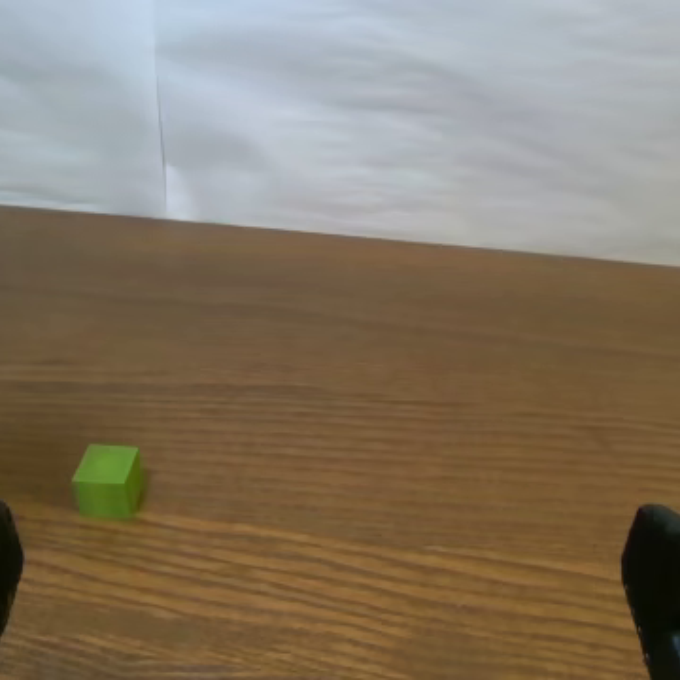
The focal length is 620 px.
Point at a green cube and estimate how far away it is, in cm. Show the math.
Pixel: (108, 478)
Opposite edges: (106, 516), (110, 446)
Apparent size = sqrt((110 - 106)^2 + (516 - 446)^2) = 70 px
Actual size: about 3.5 cm
Distance from the camera = focal length * actual size / apparent size = 620 * 3.5 / 70 = 31.0 cm
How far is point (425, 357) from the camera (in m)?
0.457
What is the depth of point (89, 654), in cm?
25.2
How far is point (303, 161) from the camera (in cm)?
61.0
